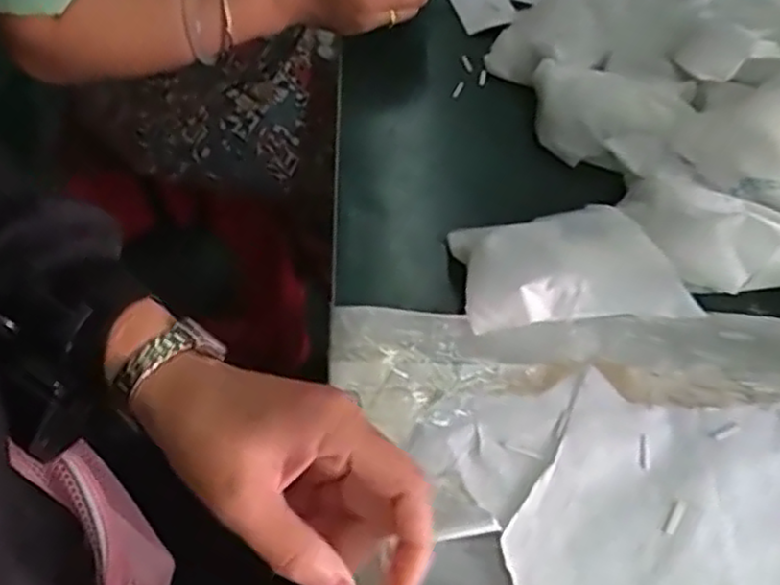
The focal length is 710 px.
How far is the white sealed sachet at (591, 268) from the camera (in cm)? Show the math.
Opposite edges: (465, 309), (690, 293)
Physical size ≈ 13.9 cm
Apparent size = √((690 - 465)² + (309 - 293)²) = 226 px
Distance = focal length · physical size / apparent size = 710 · 13.9 / 226 = 43.7 cm
